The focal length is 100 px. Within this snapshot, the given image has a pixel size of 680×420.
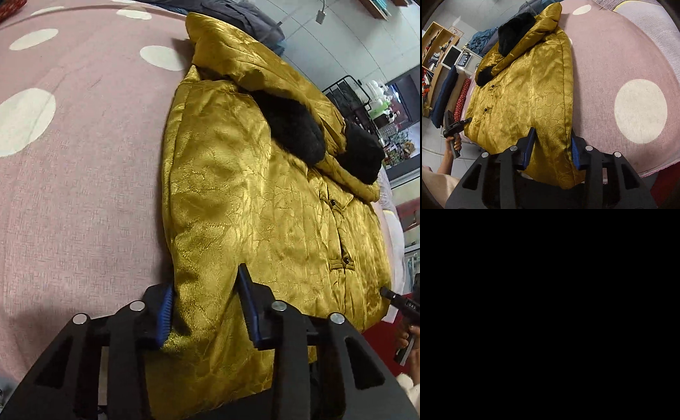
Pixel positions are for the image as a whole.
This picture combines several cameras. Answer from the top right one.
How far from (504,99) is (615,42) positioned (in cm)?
25.4

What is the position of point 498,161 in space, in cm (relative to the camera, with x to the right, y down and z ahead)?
(-4.0, 4.5, 6.0)

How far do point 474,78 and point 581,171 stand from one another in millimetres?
960

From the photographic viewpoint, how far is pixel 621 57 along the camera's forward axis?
10.8cm

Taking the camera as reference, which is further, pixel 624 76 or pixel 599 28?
pixel 599 28

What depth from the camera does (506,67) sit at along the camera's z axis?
283 millimetres

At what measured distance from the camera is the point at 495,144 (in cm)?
18.5

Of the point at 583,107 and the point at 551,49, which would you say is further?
the point at 551,49

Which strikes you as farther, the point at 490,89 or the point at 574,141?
the point at 490,89

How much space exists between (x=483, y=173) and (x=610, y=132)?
0.413ft

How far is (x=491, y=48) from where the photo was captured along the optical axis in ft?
1.224

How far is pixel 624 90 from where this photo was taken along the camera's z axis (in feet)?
0.314

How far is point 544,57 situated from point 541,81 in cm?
5.1

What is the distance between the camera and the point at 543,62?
0.160 metres

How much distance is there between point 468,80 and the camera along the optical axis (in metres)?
0.703

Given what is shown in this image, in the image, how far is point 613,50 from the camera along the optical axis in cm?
12.0

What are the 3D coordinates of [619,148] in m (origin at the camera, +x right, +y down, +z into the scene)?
(0.078, 0.050, 0.084)
